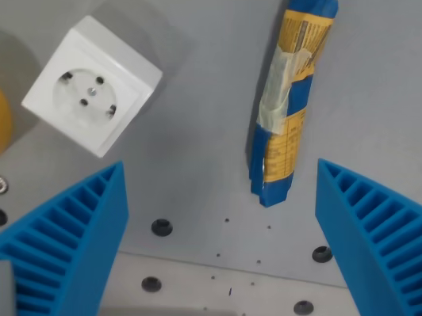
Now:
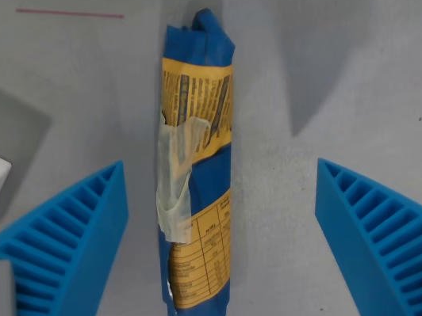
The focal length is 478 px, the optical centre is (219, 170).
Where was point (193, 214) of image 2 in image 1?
[287, 115]
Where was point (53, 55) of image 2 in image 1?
[209, 0]
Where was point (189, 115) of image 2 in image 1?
[303, 47]
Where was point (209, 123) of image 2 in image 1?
[311, 54]
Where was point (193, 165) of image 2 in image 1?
[292, 83]
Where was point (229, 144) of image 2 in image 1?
[312, 75]
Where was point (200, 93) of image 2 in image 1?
[312, 33]
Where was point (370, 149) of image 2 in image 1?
[400, 92]
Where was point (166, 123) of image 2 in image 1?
[285, 51]
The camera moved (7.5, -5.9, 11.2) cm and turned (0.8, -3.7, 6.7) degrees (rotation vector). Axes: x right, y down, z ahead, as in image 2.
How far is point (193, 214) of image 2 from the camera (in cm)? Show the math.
In image 1: (287, 115)
Lens distortion: small
Without the rotation = (287, 115) rotated by (-0.8, 3.7, -6.7) degrees = (312, 112)
Shift in x = 312 - 193 = 119 px
Pixels from centre = 312 - 219 = 93 px
Depth = (focal length * move right - pixels from centre * move ahead) / shift = (478 * 7.5 - 93 * 11.2) / 119 = (3585 - 1041.6) / 119 = 2543.4 / 119 = 21.4 cm
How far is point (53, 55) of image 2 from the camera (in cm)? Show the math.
In image 1: (209, 0)
Lens distortion: small
Without the rotation = (209, 0) rotated by (-0.8, 3.7, -6.7) degrees = (221, 8)
Shift in x = 221 - 53 = 168 px
Pixels from centre = 221 - 219 = 2 px
Depth = (focal length * move right - pixels from centre * move ahead) / shift = (478 * 7.5 - 2 * 11.2) / 168 = (3585 - 22.4) / 168 = 3562.6 / 168 = 21.2 cm
